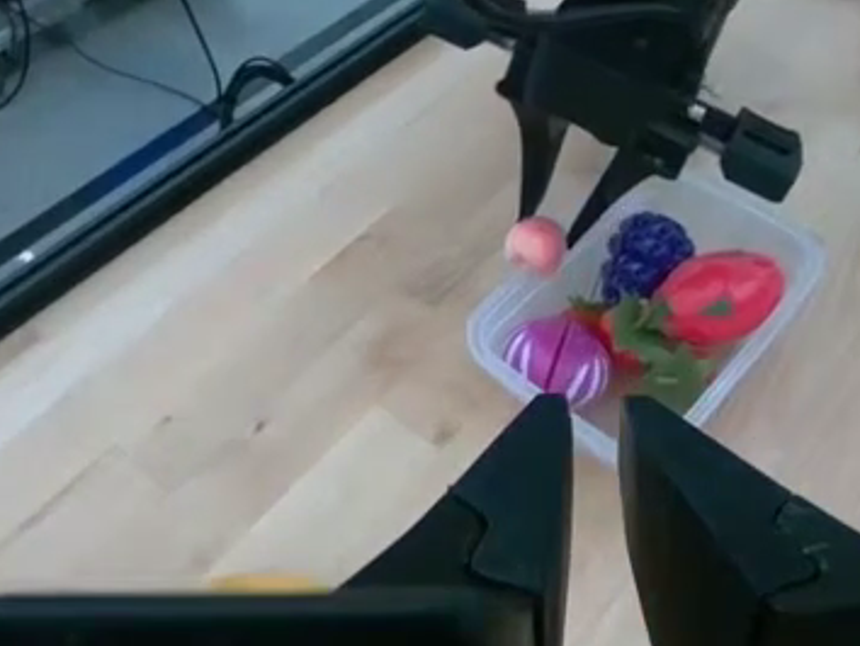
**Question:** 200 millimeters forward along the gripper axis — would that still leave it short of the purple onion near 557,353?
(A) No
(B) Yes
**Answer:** B

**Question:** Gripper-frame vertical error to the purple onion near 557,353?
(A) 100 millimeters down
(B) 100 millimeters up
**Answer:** A

